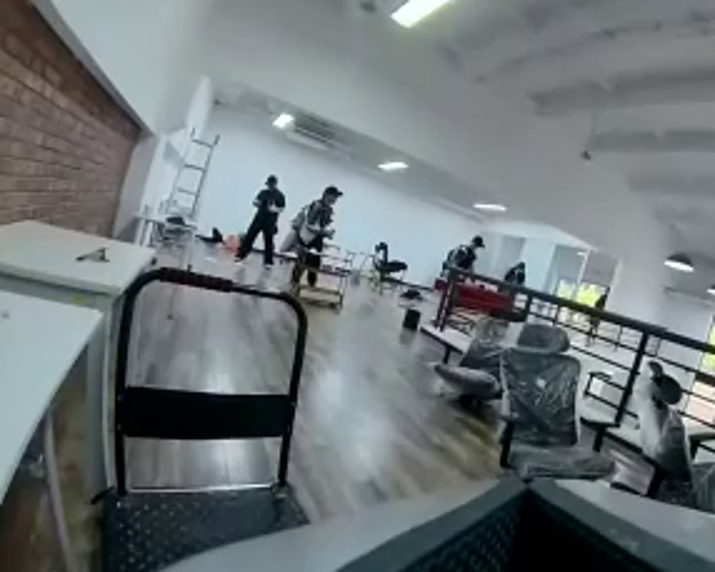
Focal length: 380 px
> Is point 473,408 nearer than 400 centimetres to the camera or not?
yes
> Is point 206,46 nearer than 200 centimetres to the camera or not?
no
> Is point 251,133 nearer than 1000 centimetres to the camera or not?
yes
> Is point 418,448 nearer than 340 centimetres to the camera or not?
yes
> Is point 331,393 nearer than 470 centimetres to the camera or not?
yes
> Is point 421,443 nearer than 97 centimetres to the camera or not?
no
